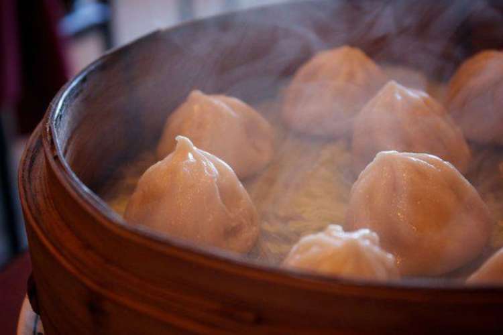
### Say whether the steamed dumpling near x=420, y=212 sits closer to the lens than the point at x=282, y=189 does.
yep

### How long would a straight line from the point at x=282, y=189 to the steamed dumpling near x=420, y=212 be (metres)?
0.070m

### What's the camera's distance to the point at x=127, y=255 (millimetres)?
247mm

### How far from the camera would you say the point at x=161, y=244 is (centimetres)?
23.9cm

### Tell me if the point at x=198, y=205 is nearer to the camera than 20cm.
nope

